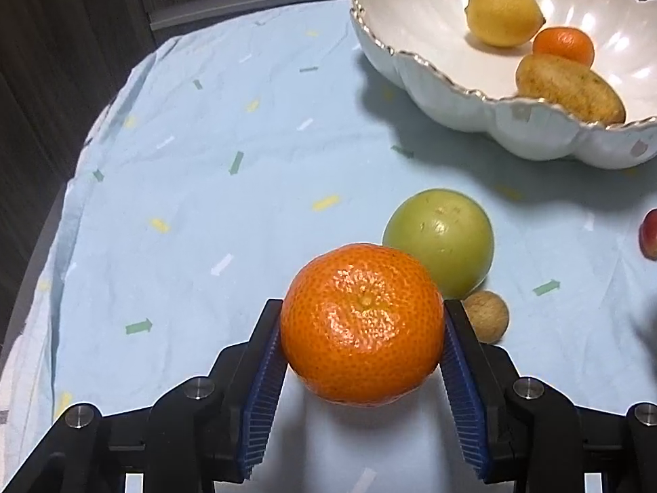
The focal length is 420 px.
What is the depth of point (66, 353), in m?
0.156
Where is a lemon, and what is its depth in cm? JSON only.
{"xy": [504, 16], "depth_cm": 27.8}
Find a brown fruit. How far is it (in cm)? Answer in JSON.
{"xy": [655, 228], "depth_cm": 17.9}
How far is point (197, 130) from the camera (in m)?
0.264
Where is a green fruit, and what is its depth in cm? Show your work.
Pixel: (441, 228)
Endpoints: (405, 201), (487, 273)
Apparent size = √((487 - 405)² + (273 - 201)²) = 109 px
Actual size ≈ 4.4 cm
Distance = focal length · actual size / apparent size = 420 · 4.4 / 109 = 17.0 cm
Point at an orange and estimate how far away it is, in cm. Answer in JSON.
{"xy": [361, 313], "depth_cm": 9.5}
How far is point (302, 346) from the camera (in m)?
0.094
